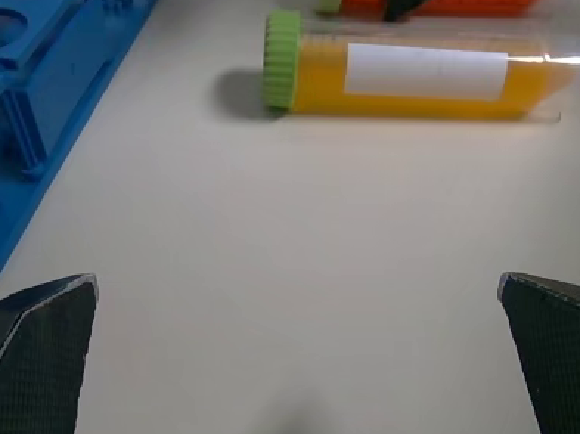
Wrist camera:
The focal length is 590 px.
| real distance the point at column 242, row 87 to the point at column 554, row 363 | 17.5 centimeters |
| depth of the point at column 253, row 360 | 14.8 centimeters |
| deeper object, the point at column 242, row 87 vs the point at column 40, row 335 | the point at column 242, row 87 |
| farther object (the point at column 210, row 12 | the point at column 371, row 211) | the point at column 210, row 12 |
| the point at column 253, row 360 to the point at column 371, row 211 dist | 6.6 centimeters |
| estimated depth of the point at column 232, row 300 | 16.1 centimeters |
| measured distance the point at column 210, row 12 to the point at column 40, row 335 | 23.1 centimeters |
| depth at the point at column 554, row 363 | 8.6 centimeters |
